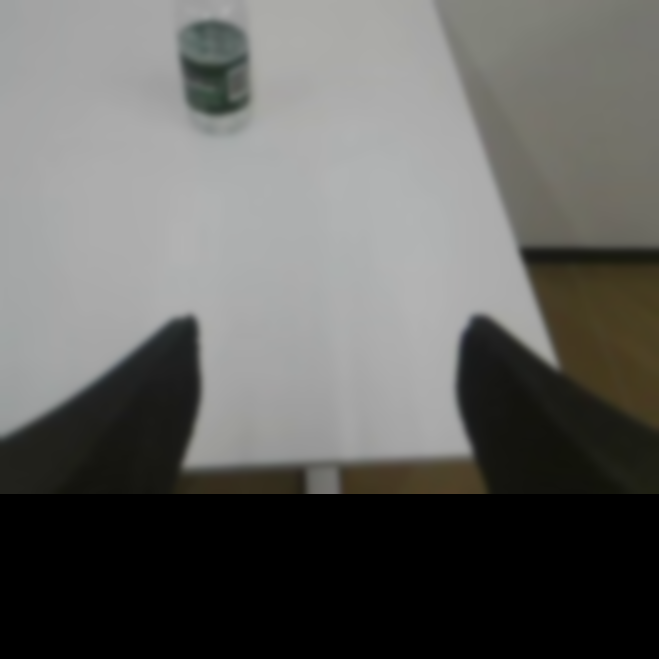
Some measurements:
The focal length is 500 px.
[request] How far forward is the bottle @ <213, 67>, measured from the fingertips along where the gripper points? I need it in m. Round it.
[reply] Approx. 0.31 metres.
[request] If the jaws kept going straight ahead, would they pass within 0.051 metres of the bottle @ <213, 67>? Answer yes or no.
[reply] No.
